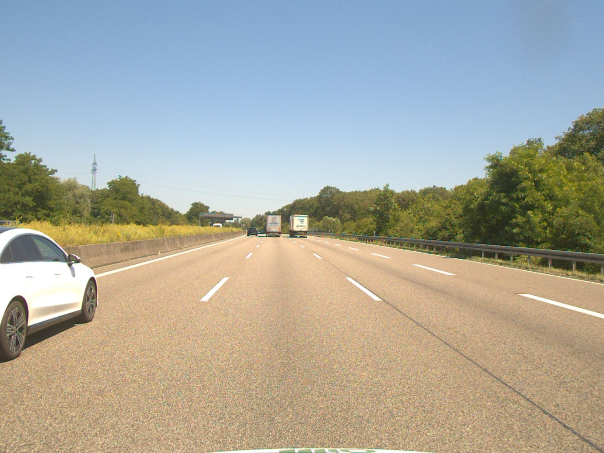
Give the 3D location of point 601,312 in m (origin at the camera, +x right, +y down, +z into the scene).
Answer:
(5.63, 1.54, 11.51)

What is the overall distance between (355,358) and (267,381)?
4.81 ft

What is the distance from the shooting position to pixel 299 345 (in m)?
7.94

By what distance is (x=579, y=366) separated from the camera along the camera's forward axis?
6962mm

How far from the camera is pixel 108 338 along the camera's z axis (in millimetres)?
8293

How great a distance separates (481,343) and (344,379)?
2.77 meters

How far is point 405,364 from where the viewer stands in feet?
22.7

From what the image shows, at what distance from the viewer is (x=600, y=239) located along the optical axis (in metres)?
23.9

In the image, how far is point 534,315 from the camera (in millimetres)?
11036

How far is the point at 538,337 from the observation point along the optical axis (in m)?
8.82

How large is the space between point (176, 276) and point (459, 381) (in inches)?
530

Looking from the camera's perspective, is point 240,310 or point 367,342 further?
point 240,310

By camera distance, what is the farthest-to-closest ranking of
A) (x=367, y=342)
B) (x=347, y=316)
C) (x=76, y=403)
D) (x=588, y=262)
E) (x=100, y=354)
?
(x=588, y=262), (x=347, y=316), (x=367, y=342), (x=100, y=354), (x=76, y=403)

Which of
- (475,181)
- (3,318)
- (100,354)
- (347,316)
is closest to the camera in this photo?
(3,318)

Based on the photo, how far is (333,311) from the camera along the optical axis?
11.3m

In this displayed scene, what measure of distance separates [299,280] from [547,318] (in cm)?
827

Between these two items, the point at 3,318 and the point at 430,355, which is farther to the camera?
the point at 430,355

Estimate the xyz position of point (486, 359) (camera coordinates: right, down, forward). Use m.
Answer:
(2.18, 1.50, 7.25)

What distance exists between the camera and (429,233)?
156ft

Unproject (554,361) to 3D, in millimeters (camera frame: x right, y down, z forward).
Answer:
(2950, 1508, 7158)

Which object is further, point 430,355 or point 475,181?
point 475,181

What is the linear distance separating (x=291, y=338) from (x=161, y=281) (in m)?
9.33

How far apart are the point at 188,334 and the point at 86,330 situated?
1.55 meters
